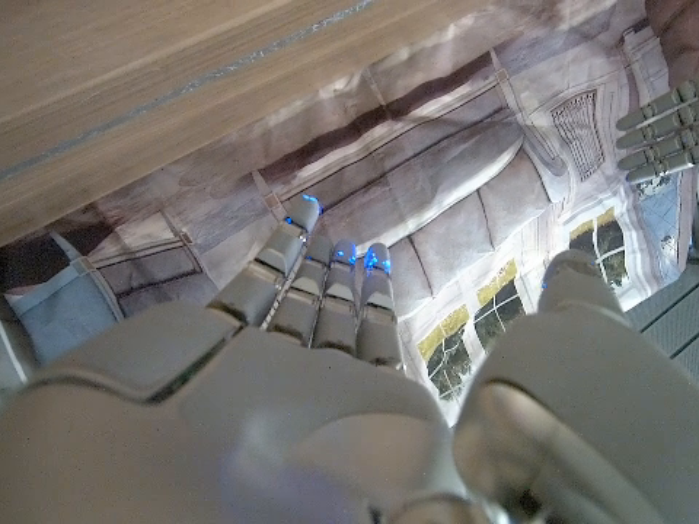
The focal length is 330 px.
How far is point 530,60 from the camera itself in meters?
0.739

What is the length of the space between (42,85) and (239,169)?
358 mm

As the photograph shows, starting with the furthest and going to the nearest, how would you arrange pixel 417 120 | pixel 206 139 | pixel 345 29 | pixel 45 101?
pixel 417 120 > pixel 206 139 > pixel 345 29 > pixel 45 101

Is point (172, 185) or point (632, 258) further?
point (632, 258)

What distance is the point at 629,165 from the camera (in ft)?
1.107

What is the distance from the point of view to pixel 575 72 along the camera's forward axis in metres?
0.753

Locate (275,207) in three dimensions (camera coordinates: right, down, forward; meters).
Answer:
(-0.133, -0.091, 0.612)

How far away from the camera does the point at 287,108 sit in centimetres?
62.4

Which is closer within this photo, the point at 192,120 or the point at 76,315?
the point at 192,120

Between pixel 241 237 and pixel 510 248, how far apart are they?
1.979 ft

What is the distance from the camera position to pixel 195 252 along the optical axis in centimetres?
63.2

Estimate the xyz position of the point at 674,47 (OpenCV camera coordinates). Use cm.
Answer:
(80.7, -49.0, 78.0)

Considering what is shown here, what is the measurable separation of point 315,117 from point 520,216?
0.493 meters

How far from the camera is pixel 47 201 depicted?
0.466 meters

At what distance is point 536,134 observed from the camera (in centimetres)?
74.3

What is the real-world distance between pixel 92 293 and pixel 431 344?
0.659 meters

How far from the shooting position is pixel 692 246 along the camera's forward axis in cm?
183.3

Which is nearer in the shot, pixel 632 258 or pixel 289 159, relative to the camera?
pixel 289 159

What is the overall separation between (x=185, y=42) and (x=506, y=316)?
0.835m

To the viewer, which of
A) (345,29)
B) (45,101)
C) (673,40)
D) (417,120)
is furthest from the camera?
(673,40)

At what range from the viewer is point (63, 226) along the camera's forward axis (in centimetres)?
58.5

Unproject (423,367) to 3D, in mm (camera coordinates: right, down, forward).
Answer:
(165, 218, 707)

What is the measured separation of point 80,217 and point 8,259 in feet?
0.392
